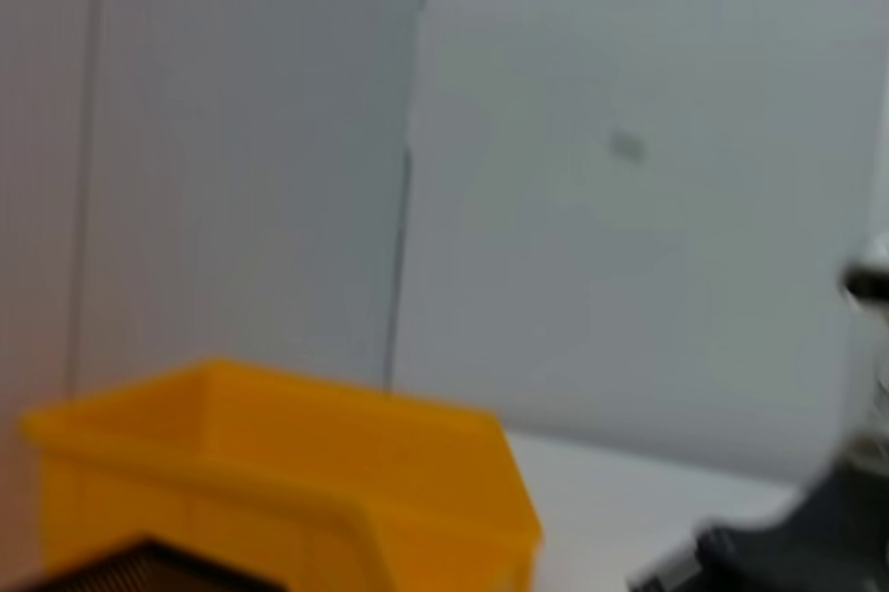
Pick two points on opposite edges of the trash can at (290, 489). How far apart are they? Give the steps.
True span ≈ 25.1 cm
Endpoints: (34, 452), (540, 526)
Apparent span = √((540 − 34)² + (526 − 452)²) = 511 px
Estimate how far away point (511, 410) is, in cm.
95.1
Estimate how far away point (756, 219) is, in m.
0.886
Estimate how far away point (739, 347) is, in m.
0.897
